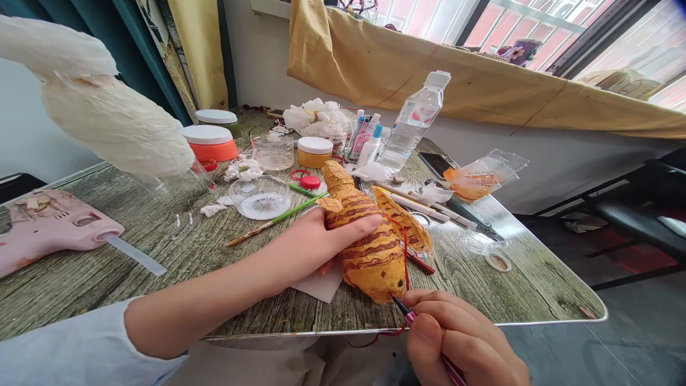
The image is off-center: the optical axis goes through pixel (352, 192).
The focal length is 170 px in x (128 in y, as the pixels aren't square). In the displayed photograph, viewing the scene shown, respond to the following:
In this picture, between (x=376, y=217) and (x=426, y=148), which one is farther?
(x=426, y=148)

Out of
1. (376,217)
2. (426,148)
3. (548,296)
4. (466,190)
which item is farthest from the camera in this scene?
(426,148)

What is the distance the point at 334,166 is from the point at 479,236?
263mm

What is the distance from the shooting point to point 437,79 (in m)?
0.238

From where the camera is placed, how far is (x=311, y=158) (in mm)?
322

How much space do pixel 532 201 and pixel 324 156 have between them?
1635 millimetres

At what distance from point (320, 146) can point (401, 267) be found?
27.8 centimetres

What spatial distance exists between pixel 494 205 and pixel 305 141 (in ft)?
1.391

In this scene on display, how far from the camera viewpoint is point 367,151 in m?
0.330

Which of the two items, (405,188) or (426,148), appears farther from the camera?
(426,148)

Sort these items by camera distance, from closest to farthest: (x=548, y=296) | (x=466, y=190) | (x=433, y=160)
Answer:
(x=548, y=296) → (x=466, y=190) → (x=433, y=160)

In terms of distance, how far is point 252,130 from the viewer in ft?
1.372

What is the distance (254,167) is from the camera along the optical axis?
0.847ft

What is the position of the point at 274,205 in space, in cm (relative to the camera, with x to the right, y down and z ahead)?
(-10.7, 2.4, 23.3)

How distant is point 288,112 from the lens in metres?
0.342

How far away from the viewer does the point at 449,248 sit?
0.238m

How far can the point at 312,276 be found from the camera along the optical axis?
0.557 ft

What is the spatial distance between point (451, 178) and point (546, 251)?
0.693 feet

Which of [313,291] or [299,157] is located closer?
[313,291]

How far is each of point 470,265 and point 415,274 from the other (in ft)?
0.276

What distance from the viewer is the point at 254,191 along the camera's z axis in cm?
25.2

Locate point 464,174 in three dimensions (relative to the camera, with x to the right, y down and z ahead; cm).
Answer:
(20.7, -4.3, 31.6)

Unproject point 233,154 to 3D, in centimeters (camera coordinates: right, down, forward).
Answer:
(-21.3, -8.9, 30.4)
